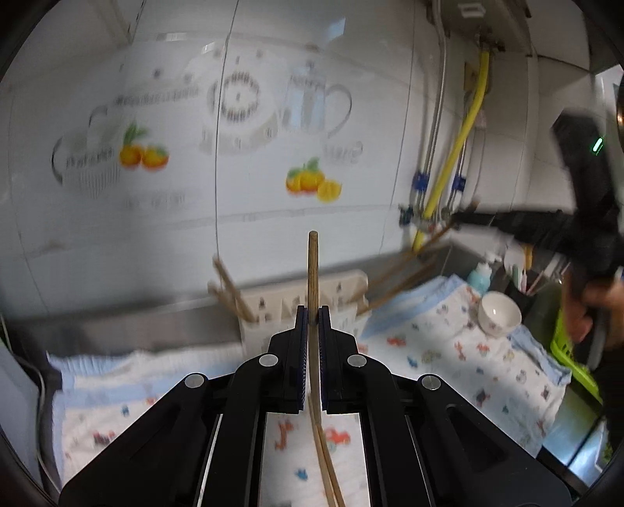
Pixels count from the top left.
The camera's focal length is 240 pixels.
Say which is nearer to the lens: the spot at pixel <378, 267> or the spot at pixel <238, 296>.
spot at pixel <238, 296>

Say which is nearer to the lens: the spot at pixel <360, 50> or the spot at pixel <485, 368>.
spot at pixel <360, 50>

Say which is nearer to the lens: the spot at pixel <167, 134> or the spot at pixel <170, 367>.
spot at pixel <167, 134>

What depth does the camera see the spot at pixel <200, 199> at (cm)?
27.8

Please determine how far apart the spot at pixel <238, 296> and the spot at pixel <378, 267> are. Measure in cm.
35.3

